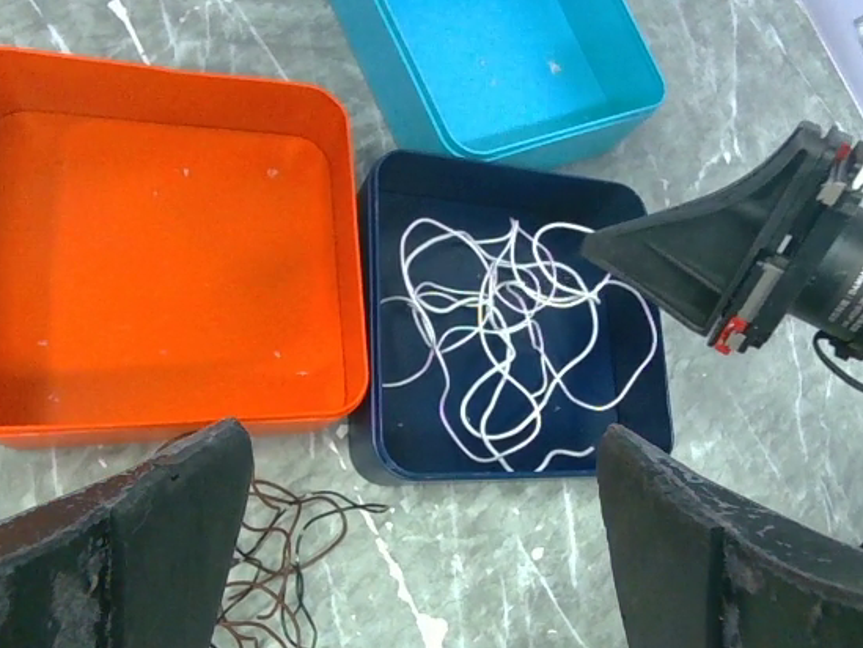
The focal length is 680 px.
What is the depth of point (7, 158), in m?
0.36
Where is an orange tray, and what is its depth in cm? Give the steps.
Pixel: (157, 287)
Edges: (156, 68), (156, 438)
Size in the image = 438 − 68 = 370 px
Real size ≈ 18.9 cm
Distance from the camera = focal length × real size / size in the image = 680 × 18.9 / 370 = 34.7 cm
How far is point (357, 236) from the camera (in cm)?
35.7
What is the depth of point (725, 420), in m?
0.50
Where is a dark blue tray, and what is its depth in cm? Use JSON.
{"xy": [467, 192], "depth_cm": 43.5}
